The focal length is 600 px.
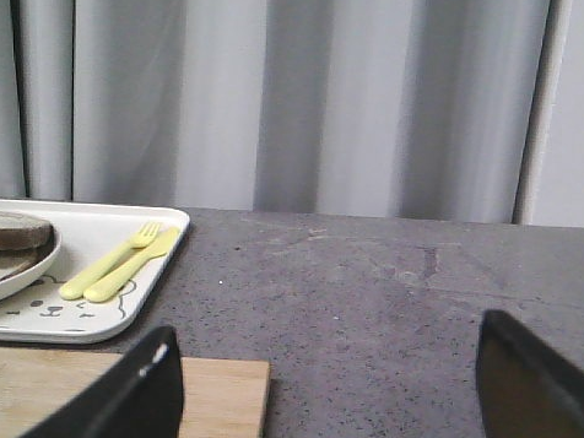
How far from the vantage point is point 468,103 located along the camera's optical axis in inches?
28.27

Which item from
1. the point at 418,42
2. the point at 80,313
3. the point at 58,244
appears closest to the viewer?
the point at 80,313

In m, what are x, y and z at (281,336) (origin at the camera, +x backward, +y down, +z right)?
(-0.482, 0.093, -0.008)

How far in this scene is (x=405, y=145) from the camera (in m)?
0.724

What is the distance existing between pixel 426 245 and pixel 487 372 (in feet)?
1.859

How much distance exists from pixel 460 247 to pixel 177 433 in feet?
1.949

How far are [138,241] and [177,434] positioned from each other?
1.750 feet

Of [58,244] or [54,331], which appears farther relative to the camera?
[58,244]

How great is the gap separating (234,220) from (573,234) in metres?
0.404

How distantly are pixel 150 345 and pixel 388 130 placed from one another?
2.120 ft

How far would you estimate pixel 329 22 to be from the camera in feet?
2.293

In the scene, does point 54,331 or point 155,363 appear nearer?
point 155,363

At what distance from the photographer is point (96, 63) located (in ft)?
2.307

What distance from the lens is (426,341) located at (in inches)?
18.92

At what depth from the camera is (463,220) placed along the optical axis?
2.473 ft

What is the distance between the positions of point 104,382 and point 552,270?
0.599 m

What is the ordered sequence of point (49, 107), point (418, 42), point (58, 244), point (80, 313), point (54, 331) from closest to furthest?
1. point (54, 331)
2. point (80, 313)
3. point (58, 244)
4. point (418, 42)
5. point (49, 107)

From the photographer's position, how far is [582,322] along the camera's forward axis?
0.520m

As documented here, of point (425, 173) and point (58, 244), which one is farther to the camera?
point (425, 173)

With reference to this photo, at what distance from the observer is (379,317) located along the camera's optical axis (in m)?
0.516

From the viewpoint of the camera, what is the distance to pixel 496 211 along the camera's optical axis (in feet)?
2.427

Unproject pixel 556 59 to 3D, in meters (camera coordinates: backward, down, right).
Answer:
(-0.665, -0.180, 0.298)

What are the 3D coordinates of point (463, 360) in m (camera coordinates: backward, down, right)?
(-0.460, 0.107, 0.131)
